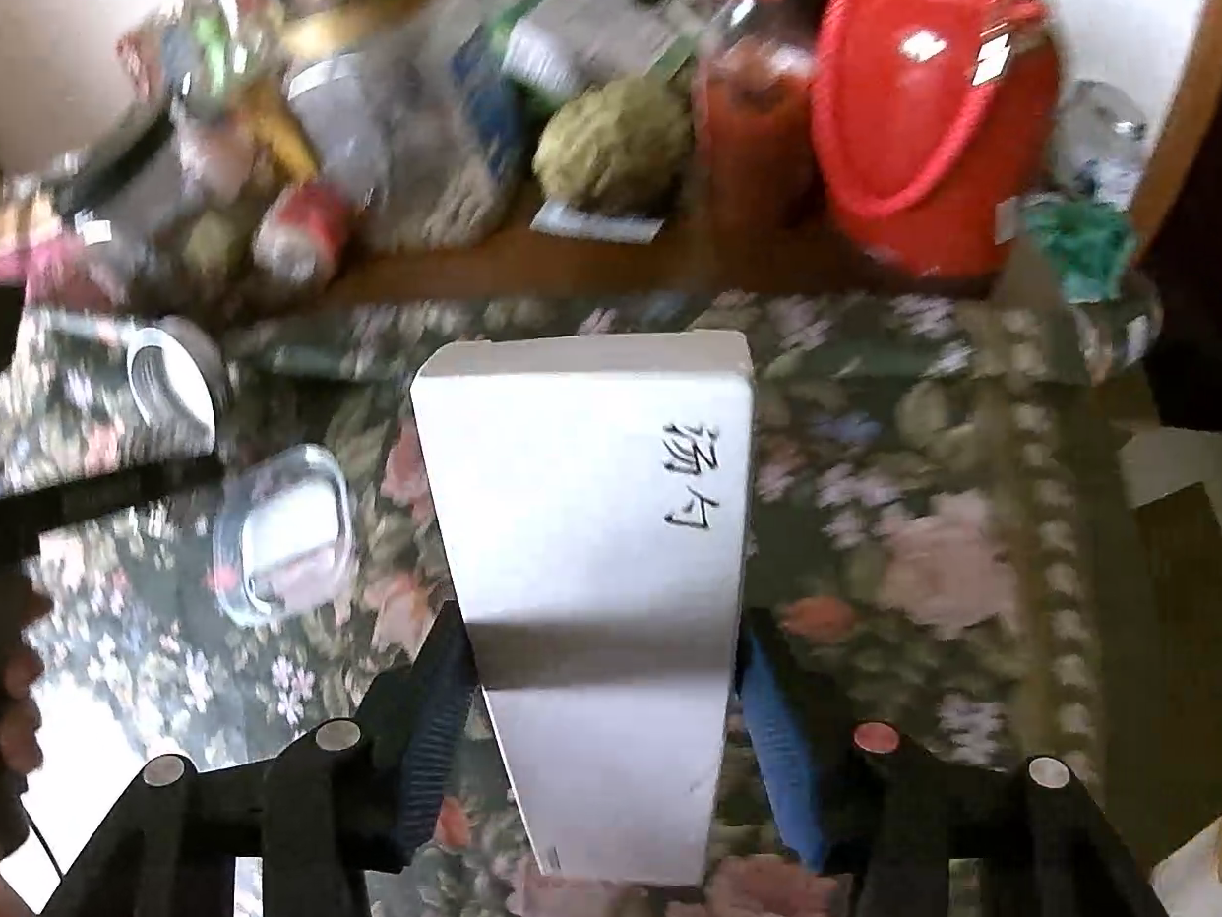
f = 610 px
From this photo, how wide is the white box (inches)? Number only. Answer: 1.9
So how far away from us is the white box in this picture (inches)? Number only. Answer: 3.8
